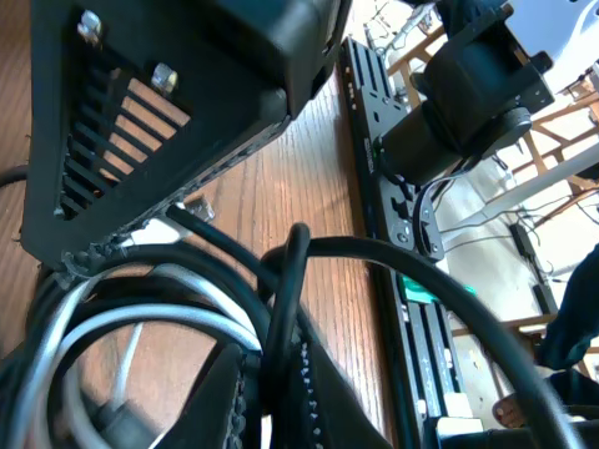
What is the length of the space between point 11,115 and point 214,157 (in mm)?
226

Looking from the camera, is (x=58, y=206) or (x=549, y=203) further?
(x=549, y=203)

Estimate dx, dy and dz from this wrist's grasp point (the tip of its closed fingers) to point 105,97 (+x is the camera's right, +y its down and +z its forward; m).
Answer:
(-0.042, -0.065, 0.003)

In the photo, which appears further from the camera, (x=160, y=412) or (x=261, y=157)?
(x=261, y=157)

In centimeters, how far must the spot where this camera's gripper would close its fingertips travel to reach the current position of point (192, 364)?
15.5

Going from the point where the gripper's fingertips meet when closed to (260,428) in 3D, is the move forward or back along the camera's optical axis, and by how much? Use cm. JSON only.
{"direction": "back", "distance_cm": 3.3}

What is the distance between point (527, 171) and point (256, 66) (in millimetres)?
3210

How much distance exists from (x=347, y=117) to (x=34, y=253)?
0.393 m

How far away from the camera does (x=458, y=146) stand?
33.6cm

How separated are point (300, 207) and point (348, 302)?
0.088m

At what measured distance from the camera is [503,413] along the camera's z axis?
52.11 inches

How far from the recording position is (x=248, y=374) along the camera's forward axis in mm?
75

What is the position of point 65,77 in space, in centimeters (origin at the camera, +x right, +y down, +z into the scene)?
(-5.6, -3.5, 9.3)

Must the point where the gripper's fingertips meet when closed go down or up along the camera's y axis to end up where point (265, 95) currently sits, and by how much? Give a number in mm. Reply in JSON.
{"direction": "up", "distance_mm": 60}

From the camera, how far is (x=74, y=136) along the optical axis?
10.0 cm

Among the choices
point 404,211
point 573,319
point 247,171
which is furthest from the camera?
point 573,319

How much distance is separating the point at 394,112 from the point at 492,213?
167.7 centimetres

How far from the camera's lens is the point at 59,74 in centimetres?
9.2

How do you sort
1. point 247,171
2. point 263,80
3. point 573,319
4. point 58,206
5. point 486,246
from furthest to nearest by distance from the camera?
1. point 486,246
2. point 573,319
3. point 247,171
4. point 58,206
5. point 263,80

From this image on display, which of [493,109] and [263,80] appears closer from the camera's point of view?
[263,80]

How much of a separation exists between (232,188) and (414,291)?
16.8 centimetres

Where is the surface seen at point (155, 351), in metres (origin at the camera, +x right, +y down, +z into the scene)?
(-0.081, 0.071, 0.223)

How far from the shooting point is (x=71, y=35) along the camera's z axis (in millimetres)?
90

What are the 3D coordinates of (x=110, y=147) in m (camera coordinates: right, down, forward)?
(-0.048, -0.019, 0.099)

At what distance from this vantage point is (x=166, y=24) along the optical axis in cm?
8.3

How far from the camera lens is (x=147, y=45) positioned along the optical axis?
85 mm

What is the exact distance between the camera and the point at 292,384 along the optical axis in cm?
7.3
